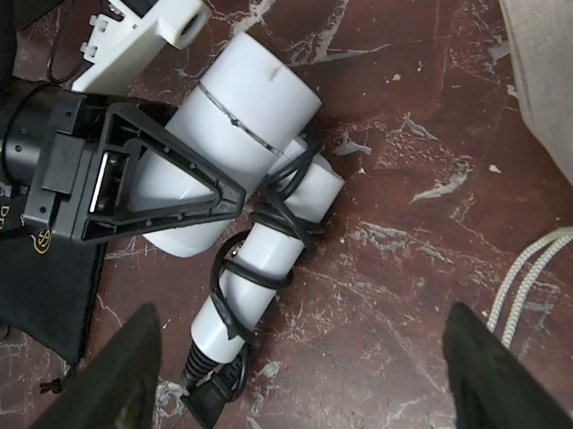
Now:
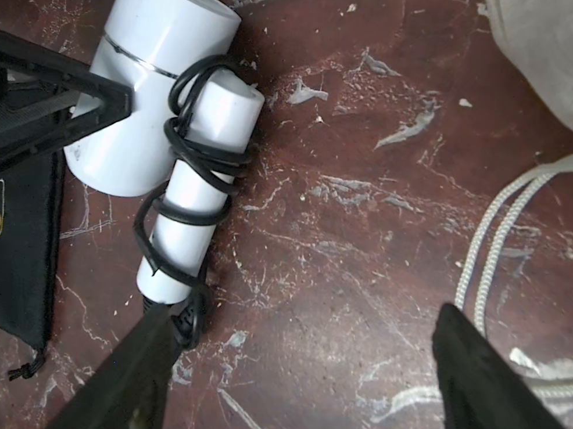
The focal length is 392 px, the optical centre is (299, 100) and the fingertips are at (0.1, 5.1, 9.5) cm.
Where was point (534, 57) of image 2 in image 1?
[556, 137]
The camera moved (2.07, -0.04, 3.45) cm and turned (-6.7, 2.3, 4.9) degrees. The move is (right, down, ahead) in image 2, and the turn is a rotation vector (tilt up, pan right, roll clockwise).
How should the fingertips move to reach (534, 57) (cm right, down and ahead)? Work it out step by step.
In image 1: (556, 137)
Lens distortion: small, but non-square pixels can throw off triangulation
Depth ≈ 12.2 cm
Right of the camera ≈ 7.4 cm
Down from the camera ≈ -1.2 cm
From the fingertips = (right, down, depth) − fingertips = (7.4, -1.2, 12.2) − (0.1, 5.1, 9.5) = (7.3, -6.3, 2.7) cm
Between the fingers? no
